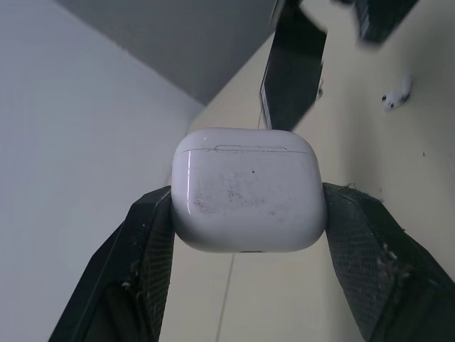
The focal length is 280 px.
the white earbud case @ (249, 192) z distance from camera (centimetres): 8.7
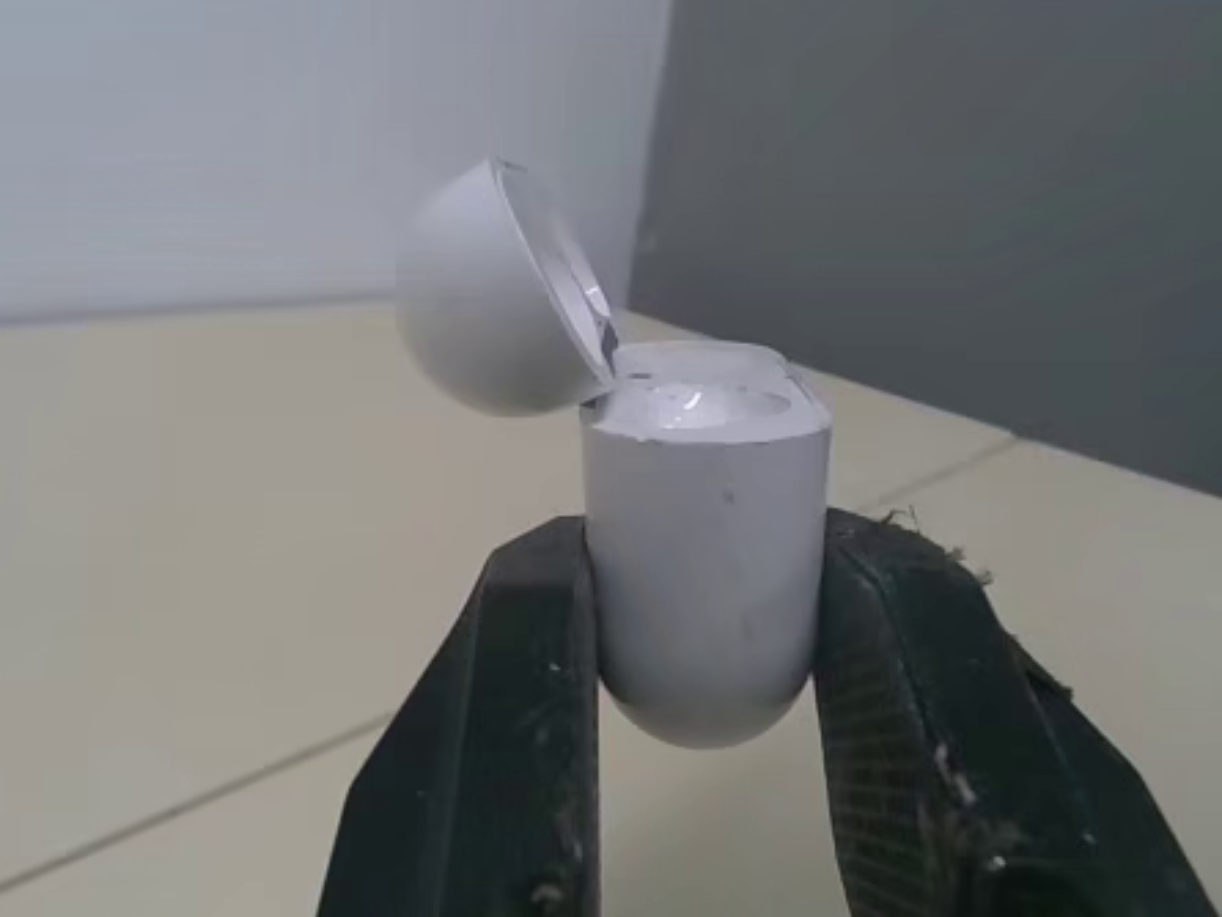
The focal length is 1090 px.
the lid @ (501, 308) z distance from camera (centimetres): 8.8
